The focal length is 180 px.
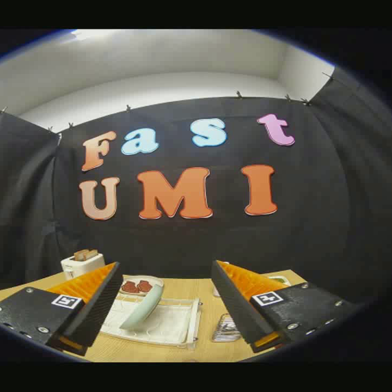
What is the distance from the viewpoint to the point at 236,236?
840 mm

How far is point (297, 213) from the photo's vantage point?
823 mm

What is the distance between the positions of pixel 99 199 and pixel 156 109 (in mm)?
716

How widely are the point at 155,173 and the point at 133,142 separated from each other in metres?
0.26

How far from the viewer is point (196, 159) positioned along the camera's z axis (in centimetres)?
90.0

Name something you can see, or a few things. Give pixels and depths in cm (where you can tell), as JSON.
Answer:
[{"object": "dish rack", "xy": [155, 326], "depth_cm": 35.7}, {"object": "plate", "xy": [142, 307]}]

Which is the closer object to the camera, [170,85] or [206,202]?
[206,202]

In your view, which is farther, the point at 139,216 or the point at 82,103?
the point at 82,103

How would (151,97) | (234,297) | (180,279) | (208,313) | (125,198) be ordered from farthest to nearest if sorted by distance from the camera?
1. (151,97)
2. (125,198)
3. (180,279)
4. (208,313)
5. (234,297)

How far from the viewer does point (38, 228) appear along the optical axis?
76.8 centimetres

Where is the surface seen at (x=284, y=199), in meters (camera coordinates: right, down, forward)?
(0.463, 0.016, 0.840)

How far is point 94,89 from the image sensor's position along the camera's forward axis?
1161mm

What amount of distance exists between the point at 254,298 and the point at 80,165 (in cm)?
121.0

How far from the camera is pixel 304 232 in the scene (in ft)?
2.64

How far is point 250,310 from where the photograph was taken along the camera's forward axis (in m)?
0.07

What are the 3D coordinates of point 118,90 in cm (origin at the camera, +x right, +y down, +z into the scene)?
(-58.5, -102.3, 113.9)

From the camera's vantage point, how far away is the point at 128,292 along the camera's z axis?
0.55 metres

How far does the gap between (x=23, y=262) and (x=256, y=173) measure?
1.45 metres
